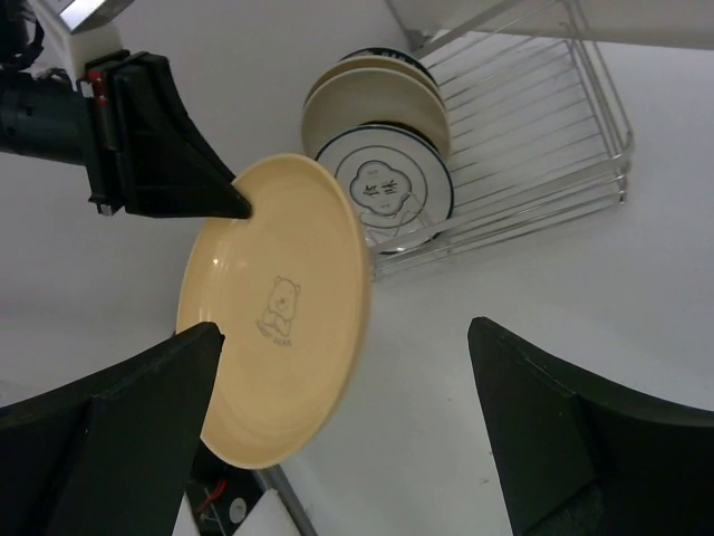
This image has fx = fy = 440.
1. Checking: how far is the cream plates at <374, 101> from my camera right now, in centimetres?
55.6 centimetres.
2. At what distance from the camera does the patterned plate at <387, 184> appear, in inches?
21.3 inches.
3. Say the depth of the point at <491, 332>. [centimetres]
12.5 centimetres.
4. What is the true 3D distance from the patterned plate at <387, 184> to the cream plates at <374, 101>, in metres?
0.111 metres.
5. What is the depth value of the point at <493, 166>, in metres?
0.575 metres.
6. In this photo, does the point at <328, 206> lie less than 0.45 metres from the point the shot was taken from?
Yes.
